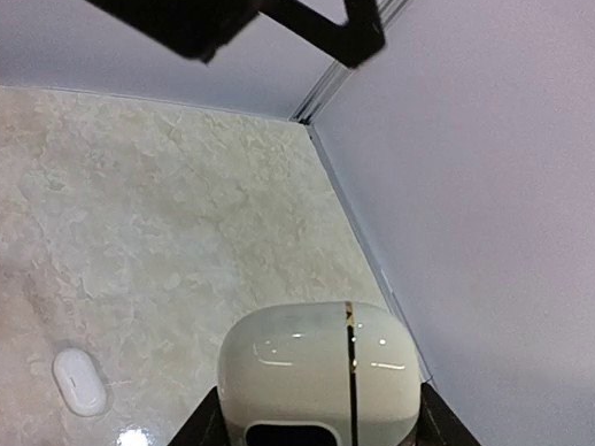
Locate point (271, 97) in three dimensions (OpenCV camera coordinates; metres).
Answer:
(-0.052, -0.248, 0.747)

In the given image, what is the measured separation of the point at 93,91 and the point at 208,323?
423mm

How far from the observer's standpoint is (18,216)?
0.367 metres

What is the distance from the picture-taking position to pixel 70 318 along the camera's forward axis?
1.144 ft

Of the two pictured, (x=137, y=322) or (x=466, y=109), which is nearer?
(x=137, y=322)

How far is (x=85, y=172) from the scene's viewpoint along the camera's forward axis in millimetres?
448

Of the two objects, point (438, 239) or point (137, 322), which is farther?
point (438, 239)

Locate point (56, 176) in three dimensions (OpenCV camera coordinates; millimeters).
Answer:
(-299, -54, 421)

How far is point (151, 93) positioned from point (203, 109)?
3.94 inches

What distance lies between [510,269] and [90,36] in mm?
693

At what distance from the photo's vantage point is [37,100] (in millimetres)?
456

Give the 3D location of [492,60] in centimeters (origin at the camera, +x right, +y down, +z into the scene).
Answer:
(28.6, -23.8, 49.2)

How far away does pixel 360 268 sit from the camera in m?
0.627

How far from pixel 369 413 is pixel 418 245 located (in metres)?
0.571

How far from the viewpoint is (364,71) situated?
0.692m

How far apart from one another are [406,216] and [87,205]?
1.571 ft

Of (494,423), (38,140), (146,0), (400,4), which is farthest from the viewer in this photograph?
(400,4)

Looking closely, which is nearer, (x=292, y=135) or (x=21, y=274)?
(x=21, y=274)

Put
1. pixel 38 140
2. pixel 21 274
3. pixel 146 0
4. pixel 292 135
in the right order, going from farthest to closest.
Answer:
1. pixel 292 135
2. pixel 38 140
3. pixel 21 274
4. pixel 146 0

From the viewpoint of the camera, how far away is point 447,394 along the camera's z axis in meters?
0.561

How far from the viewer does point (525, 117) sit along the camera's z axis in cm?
46.0

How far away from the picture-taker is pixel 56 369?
30.1 cm

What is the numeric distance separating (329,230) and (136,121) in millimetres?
350
